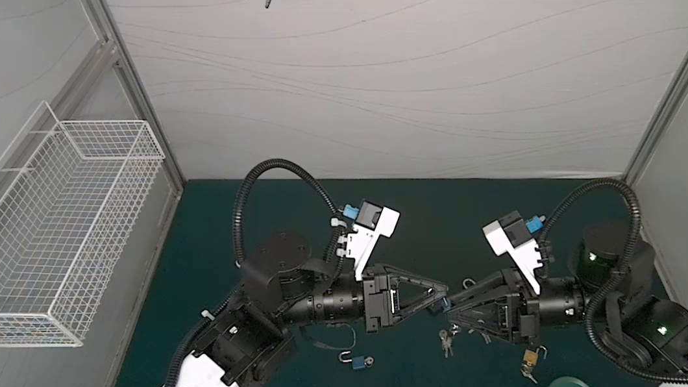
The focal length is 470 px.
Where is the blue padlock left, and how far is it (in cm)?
(359, 363), 91.7 cm
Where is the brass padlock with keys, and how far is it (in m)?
(530, 360), 0.926 m
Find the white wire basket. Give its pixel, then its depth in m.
(32, 256), 0.697 m
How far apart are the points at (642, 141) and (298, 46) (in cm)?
85.6
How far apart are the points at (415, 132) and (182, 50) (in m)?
0.544
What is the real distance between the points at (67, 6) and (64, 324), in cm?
61.3
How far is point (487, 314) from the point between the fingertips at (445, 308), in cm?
5.6
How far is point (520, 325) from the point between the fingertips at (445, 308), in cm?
9.1
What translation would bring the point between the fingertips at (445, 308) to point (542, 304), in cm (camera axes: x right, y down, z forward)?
10.7, -1.1, -4.0
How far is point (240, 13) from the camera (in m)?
0.917
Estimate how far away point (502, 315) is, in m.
0.559
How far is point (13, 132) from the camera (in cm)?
68.0
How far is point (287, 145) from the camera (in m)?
1.177
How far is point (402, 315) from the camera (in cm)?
55.2
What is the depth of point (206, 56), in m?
1.001
